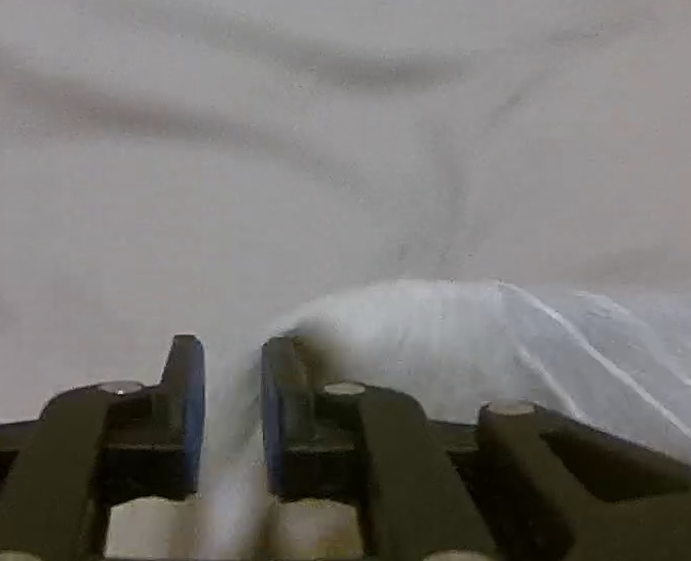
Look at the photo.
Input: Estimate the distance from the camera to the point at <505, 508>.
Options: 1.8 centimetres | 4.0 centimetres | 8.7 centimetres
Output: 8.7 centimetres
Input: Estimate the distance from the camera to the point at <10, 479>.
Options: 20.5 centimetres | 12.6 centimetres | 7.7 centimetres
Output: 7.7 centimetres
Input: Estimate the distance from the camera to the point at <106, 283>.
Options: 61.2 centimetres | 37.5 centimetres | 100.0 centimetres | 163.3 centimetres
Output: 37.5 centimetres
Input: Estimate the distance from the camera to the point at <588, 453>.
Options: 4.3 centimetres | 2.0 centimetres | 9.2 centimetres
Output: 9.2 centimetres
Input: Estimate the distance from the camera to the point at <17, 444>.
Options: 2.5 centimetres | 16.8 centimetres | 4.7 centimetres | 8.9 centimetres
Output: 8.9 centimetres
